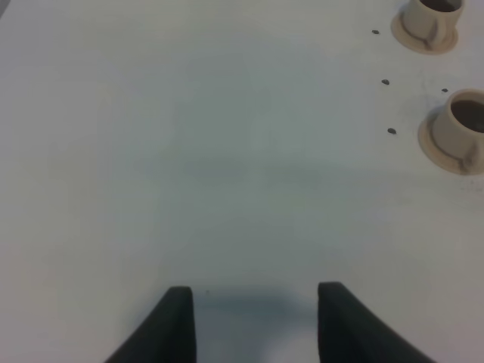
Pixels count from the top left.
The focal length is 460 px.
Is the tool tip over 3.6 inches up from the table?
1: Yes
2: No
1

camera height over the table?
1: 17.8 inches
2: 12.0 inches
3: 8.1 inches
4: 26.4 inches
2

